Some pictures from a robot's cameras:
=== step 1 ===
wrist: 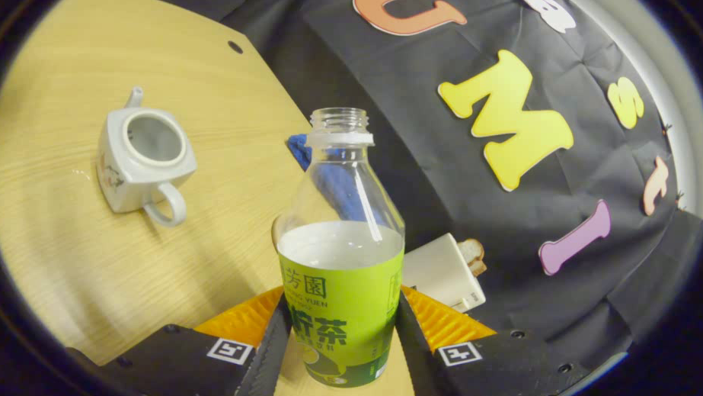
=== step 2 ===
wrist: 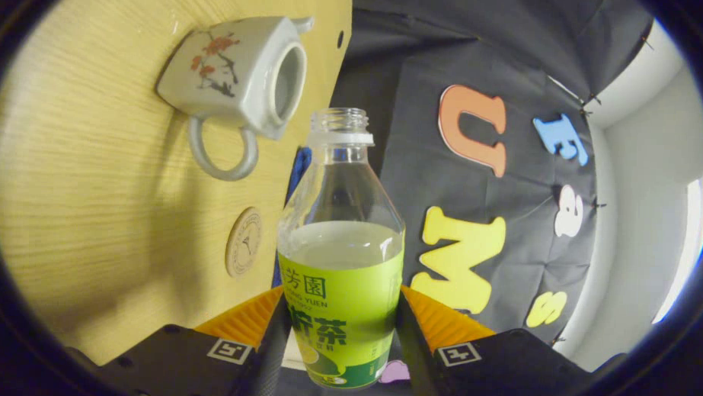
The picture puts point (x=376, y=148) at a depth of 686 millimetres.
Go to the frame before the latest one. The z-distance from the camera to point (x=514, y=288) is 569 millimetres.
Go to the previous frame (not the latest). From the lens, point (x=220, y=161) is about 266 millimetres away.
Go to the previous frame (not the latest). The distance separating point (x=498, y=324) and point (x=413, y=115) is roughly 788 millimetres.
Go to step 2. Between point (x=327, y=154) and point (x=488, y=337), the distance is 119 millimetres.
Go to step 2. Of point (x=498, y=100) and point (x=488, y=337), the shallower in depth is point (x=488, y=337).
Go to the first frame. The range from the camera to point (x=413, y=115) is 592 millimetres.
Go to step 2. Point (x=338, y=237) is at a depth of 102 millimetres.
